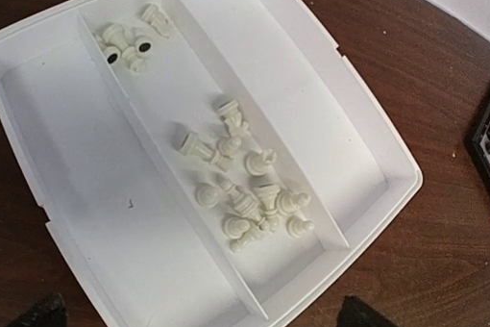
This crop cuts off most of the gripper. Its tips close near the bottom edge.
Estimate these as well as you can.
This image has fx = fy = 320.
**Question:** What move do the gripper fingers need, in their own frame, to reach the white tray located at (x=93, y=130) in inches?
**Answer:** Left: 3.2 in, up: 0.2 in and forward: 5.9 in

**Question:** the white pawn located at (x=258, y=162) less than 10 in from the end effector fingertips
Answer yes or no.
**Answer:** Yes

